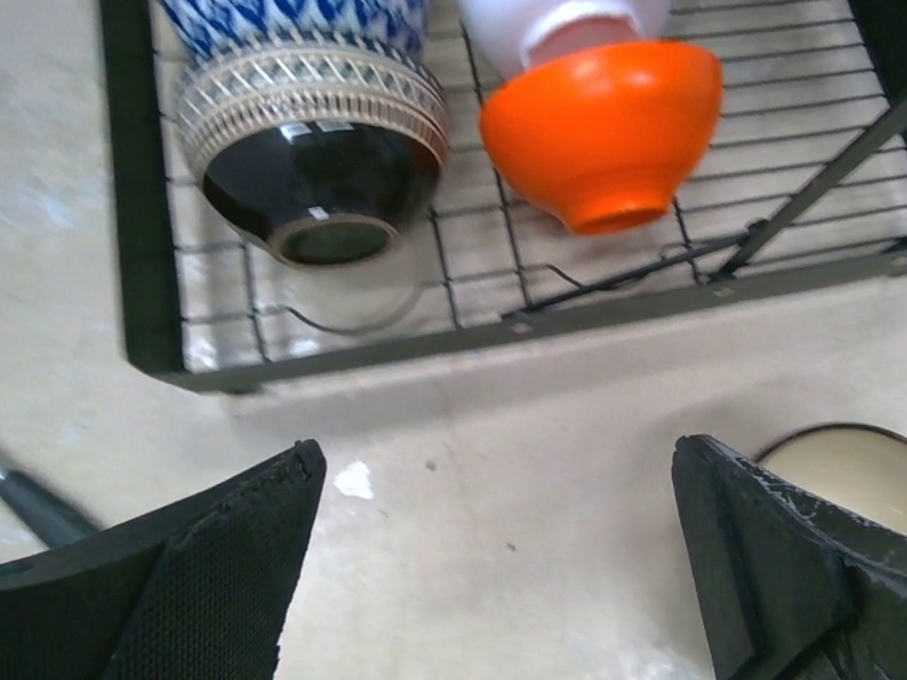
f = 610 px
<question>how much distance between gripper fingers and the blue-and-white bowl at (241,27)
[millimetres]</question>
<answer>About 198 mm</answer>
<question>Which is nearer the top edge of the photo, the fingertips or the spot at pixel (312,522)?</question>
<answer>The fingertips</answer>
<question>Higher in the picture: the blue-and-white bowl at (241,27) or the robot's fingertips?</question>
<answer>The blue-and-white bowl at (241,27)</answer>
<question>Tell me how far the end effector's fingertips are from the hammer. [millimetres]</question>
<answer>About 239 mm</answer>
